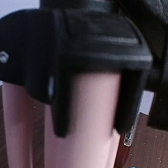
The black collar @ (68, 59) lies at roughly 4.3 cm from the camera.
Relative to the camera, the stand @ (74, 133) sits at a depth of 5.1 cm.
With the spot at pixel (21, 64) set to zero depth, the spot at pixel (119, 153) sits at 34.9 cm.
